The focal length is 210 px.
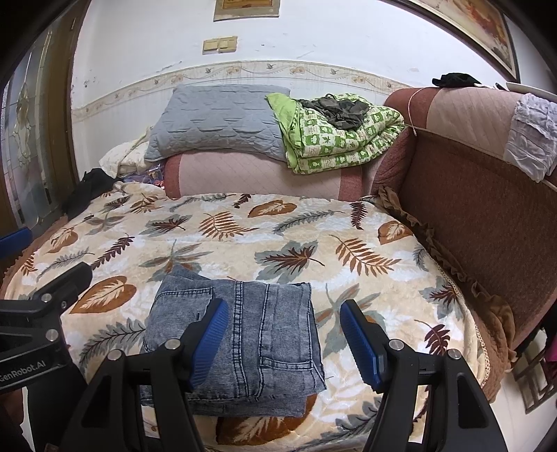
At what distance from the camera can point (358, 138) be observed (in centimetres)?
63.0

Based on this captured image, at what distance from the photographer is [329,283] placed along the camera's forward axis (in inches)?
16.17

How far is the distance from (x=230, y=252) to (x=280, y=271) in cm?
12.9

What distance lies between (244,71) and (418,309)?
1.129 meters

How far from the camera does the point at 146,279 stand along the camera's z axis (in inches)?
15.17

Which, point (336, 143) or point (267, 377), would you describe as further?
point (336, 143)

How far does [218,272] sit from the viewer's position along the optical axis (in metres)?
0.430

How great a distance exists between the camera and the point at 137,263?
420 mm

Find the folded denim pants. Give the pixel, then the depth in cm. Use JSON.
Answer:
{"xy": [240, 333], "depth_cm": 25.4}

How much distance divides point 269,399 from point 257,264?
288 mm

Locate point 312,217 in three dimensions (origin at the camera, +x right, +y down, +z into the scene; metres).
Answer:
(0.090, -0.084, 0.643)

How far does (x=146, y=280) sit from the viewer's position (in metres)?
0.384

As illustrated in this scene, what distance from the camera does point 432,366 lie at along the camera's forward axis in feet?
0.200

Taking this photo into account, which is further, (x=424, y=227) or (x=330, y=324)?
(x=424, y=227)

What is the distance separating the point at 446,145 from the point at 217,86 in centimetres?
93.8

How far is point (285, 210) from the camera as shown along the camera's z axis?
2.237 feet

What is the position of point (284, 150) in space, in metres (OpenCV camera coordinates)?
(0.006, -0.331, 0.695)
